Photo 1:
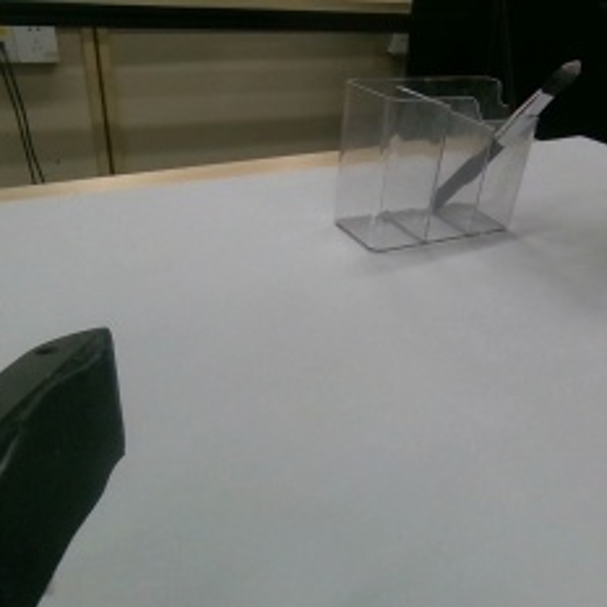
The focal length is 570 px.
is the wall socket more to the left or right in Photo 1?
left
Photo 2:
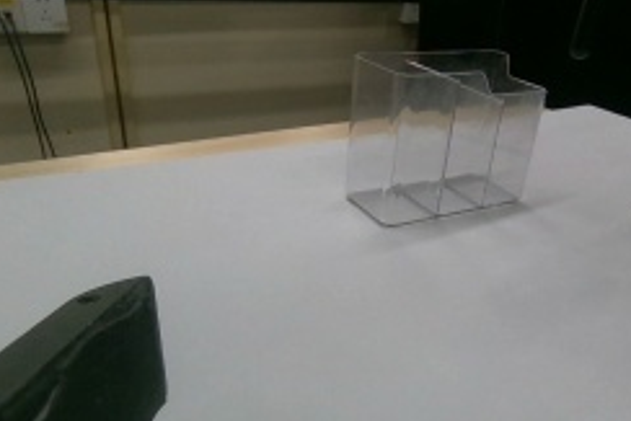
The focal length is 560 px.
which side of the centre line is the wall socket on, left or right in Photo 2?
left
